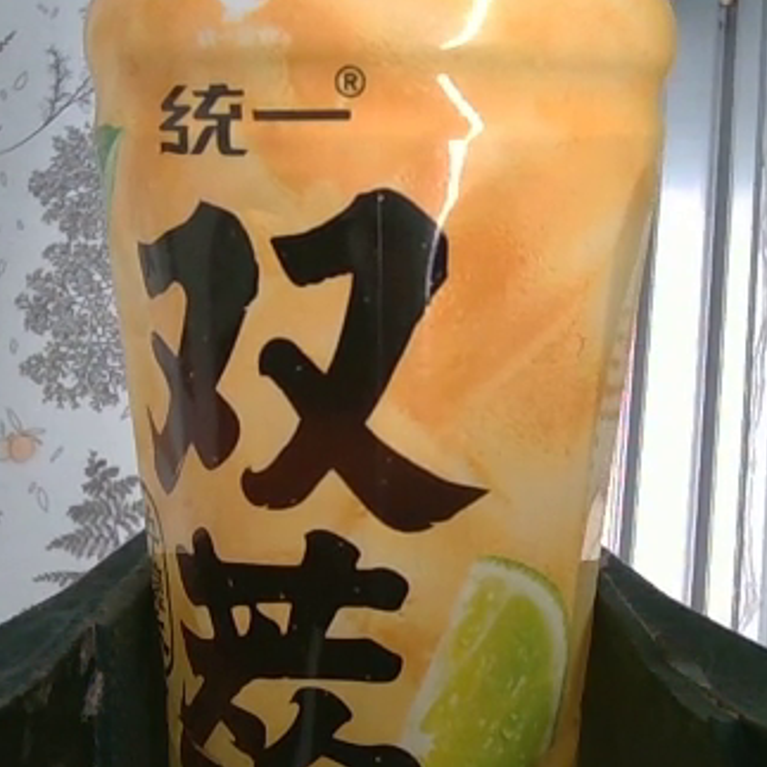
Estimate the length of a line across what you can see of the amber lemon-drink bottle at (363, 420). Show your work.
Physical size ≈ 4.8 cm
Opposite edges: (136, 420), (613, 420)
Size in pixels = 613 - 136 = 477 px
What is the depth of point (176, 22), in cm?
7.6
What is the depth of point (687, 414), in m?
0.37
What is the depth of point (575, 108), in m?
0.08
